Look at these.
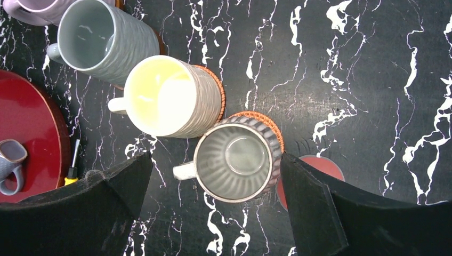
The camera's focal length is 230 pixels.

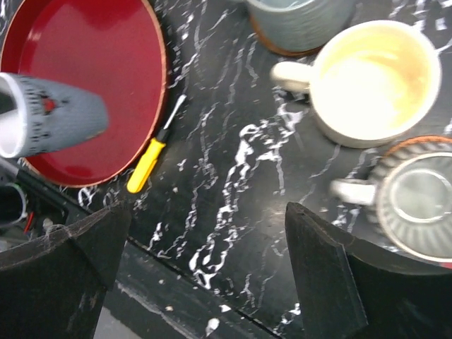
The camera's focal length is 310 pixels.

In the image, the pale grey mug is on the right.
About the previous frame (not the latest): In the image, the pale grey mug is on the left.
